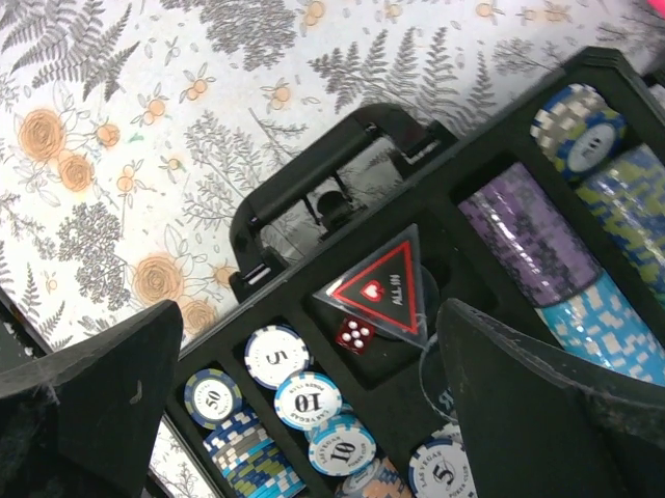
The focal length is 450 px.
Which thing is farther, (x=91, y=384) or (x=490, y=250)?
(x=490, y=250)

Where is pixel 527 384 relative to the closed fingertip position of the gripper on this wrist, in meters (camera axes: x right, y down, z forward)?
(0.046, 0.007, -0.060)

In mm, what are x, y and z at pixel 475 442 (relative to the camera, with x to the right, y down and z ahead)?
(37, 50, 117)

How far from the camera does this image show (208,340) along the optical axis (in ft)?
0.894

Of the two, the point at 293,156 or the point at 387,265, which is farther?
the point at 293,156

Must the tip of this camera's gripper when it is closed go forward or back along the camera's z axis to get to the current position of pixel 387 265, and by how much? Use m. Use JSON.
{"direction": "forward", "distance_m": 0.109}

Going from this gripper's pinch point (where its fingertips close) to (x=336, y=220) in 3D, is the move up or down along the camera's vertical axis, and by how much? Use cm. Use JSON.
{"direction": "up", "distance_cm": 3.6}

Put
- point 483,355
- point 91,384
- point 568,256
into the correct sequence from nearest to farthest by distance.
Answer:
point 91,384, point 483,355, point 568,256

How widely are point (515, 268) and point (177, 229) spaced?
229 millimetres

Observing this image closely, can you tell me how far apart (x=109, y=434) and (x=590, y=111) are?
0.250 metres

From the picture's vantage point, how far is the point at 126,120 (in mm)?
326

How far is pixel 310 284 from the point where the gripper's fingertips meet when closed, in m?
0.114

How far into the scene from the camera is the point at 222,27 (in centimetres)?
31.3

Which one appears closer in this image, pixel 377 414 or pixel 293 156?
pixel 377 414

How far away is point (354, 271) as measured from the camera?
26.0 cm

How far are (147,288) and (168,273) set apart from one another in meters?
0.022

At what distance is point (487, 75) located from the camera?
292 millimetres

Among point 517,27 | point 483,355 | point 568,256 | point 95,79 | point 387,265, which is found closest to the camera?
point 483,355

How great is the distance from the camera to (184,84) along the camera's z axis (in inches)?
12.56

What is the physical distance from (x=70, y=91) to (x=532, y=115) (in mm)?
321

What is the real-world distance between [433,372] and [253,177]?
17.6 centimetres

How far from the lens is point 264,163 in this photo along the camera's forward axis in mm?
315

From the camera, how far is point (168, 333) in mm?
134

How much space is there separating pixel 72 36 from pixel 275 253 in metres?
0.234

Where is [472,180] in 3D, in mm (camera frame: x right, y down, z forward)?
(76, -38, 249)

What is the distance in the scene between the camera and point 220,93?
31.6 cm

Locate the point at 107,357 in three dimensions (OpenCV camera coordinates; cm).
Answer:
(-4.8, 2.3, 9.4)
